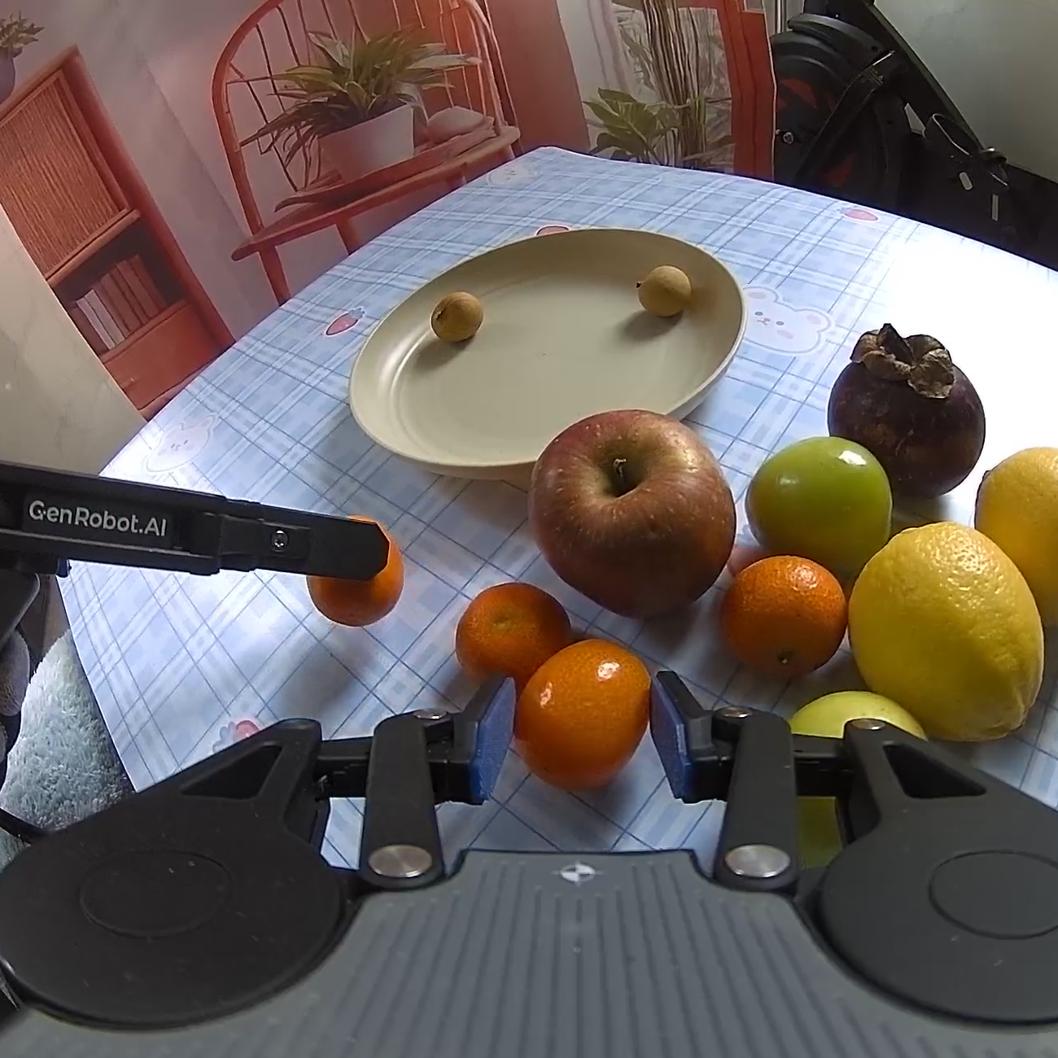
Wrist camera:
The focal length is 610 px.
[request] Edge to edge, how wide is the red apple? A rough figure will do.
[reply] Something like 6 centimeters.
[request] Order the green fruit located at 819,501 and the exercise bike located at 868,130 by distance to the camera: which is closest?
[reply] That's the green fruit.
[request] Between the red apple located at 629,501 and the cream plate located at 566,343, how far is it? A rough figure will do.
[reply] roughly 16 centimeters
